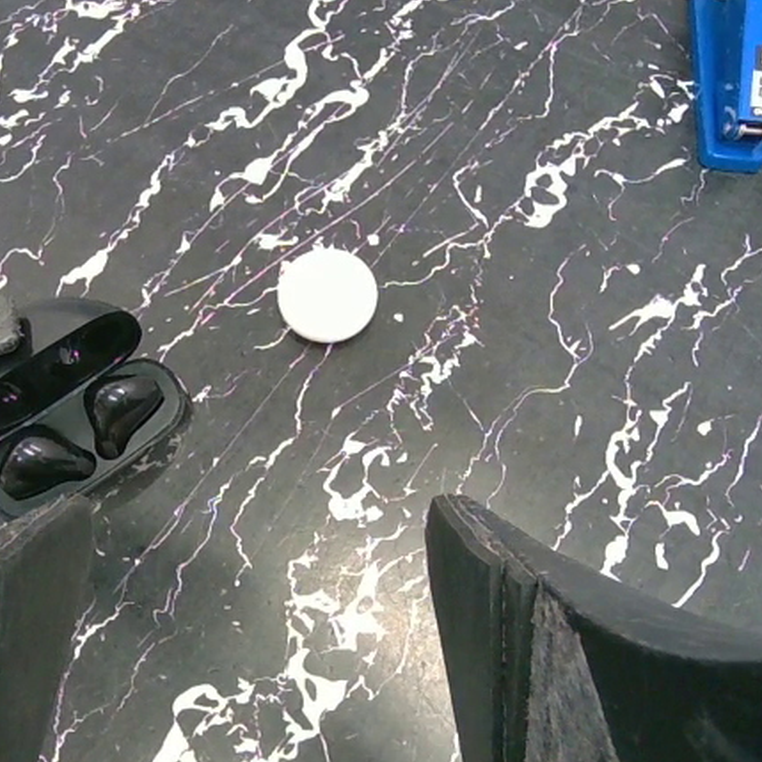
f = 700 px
- the white round puck seen at [329, 293] measured width (mm): 50
- Euclidean distance the bench seen at [562, 388] to the white round puck seen at [329, 293] (mm): 123
